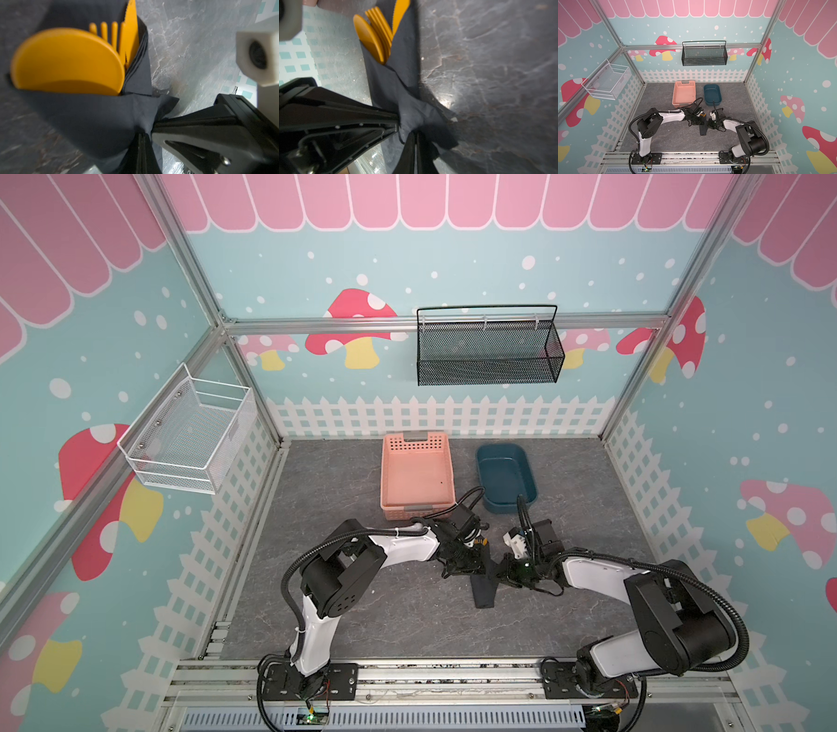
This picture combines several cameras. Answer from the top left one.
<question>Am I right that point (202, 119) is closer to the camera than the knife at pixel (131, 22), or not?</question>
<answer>No.</answer>
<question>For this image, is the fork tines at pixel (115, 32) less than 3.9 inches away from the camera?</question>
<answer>Yes.</answer>
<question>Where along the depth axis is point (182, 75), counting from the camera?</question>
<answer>5.0 inches.</answer>
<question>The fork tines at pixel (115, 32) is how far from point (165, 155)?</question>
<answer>7.4 inches.</answer>
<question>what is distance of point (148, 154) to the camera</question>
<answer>2.6 inches.</answer>
